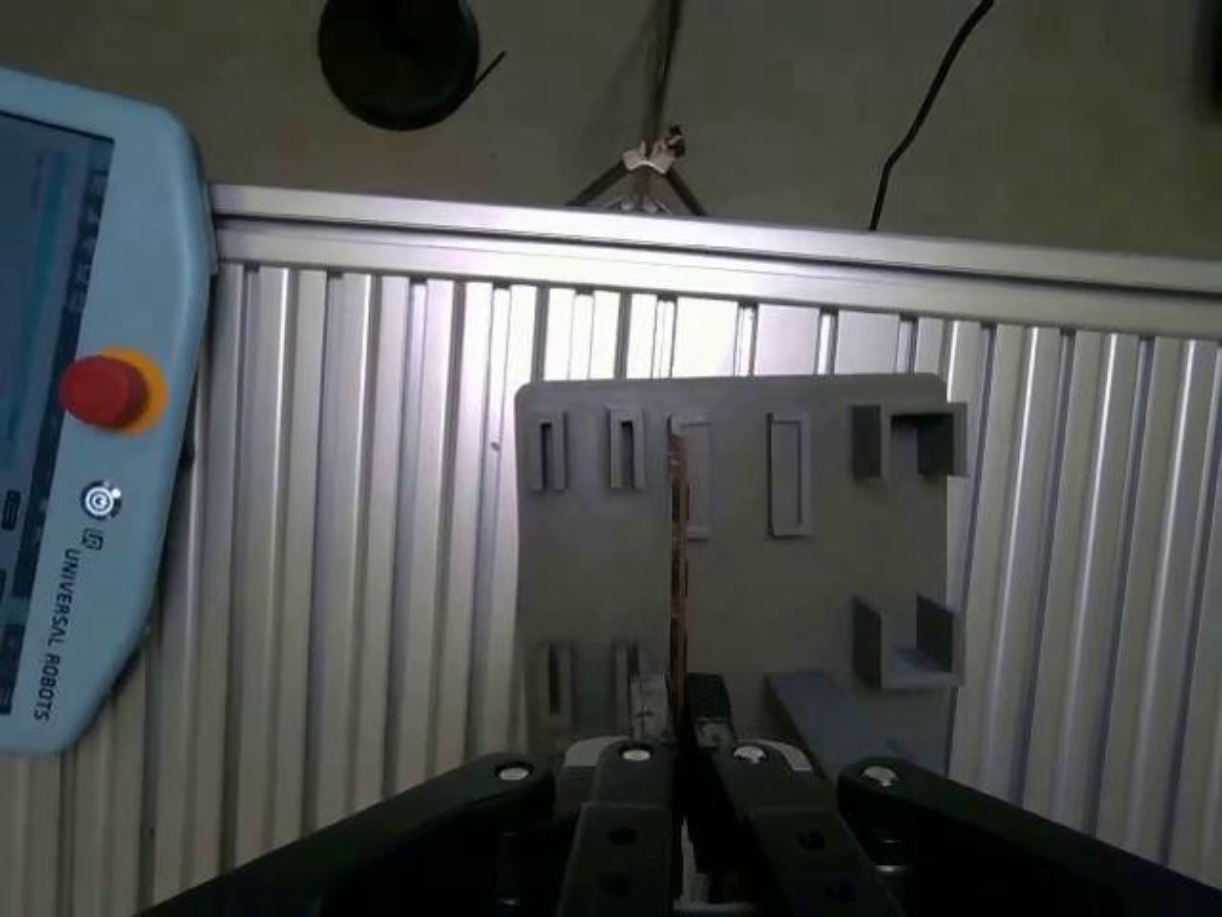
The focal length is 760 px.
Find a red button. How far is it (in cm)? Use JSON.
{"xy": [104, 390], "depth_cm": 30.6}
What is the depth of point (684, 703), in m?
0.145
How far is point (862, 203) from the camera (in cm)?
114.1
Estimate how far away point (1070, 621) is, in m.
0.375
